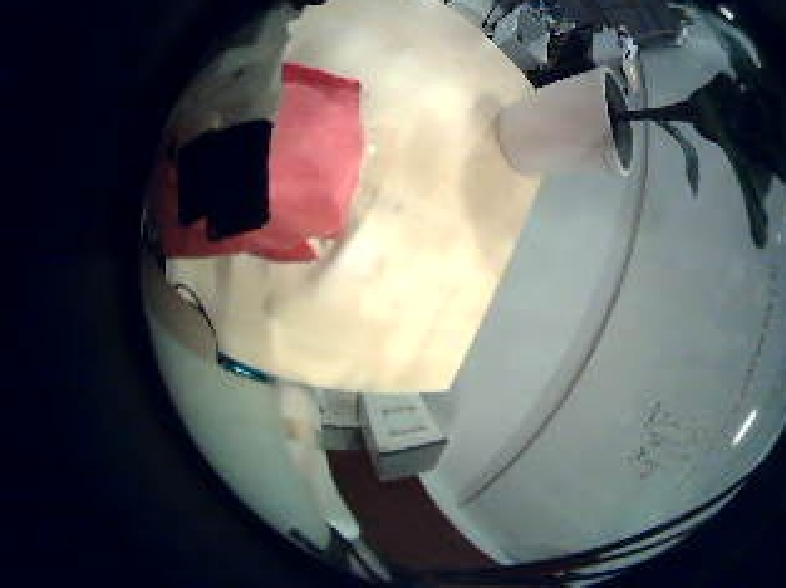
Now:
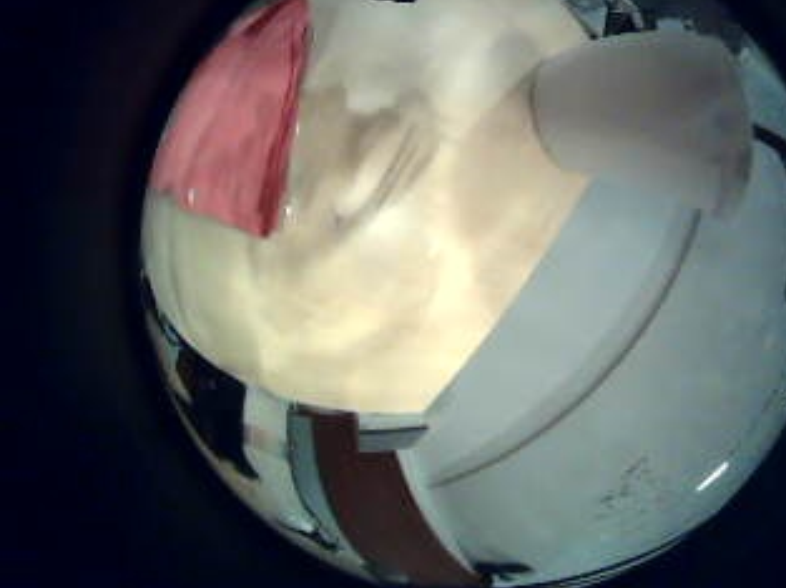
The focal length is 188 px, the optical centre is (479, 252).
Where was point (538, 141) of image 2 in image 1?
[504, 158]
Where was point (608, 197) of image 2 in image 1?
[567, 196]
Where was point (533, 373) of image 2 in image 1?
[535, 356]
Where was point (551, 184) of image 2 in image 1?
[516, 184]
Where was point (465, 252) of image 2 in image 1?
[471, 229]
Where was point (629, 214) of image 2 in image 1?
[585, 206]
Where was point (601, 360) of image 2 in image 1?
[590, 327]
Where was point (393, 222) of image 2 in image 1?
[429, 209]
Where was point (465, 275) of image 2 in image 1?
[472, 245]
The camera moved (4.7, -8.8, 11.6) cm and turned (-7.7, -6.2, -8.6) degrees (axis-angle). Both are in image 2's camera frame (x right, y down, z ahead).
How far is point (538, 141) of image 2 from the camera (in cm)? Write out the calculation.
In image 1: (504, 158)
Lens distortion: too large to triangulate
Estimated depth ≈ 19.8 cm
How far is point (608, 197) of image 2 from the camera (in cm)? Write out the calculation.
In image 1: (567, 196)
Lens distortion: too large to triangulate
Estimated depth ≈ 63.2 cm
